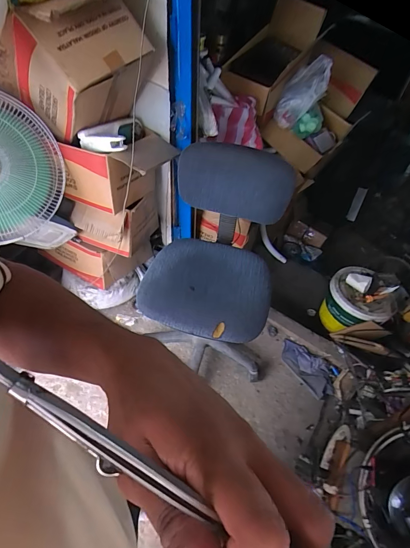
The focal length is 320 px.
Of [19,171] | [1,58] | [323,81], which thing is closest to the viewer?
[1,58]

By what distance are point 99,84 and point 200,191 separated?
430mm

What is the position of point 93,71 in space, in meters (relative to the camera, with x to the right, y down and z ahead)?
(-0.267, -0.486, 0.763)

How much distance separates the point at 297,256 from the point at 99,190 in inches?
60.93

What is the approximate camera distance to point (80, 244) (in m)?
1.32

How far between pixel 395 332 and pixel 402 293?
0.16 meters

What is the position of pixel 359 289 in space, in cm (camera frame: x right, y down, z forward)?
(67.6, 6.9, 139.0)

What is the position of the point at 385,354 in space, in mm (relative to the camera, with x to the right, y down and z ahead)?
(744, 331, 1308)

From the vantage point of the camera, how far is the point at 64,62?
73.7 cm

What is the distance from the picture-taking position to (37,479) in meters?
0.20

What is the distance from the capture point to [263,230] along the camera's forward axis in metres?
1.44

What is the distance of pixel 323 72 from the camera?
137.4 centimetres

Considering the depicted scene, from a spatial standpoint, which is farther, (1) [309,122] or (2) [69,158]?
(1) [309,122]

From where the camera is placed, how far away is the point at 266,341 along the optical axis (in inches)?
59.61

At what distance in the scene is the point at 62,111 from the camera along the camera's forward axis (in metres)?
0.91

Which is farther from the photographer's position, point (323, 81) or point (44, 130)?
point (323, 81)

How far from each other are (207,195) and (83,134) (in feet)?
1.43

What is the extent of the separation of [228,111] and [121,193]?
61.6 centimetres

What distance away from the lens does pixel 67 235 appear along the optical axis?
1245 millimetres

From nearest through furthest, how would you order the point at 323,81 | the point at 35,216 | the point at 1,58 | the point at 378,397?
the point at 1,58, the point at 35,216, the point at 378,397, the point at 323,81

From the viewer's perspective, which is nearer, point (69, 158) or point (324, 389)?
point (69, 158)

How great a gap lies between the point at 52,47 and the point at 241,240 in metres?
1.00

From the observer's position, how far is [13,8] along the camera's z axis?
2.243 feet
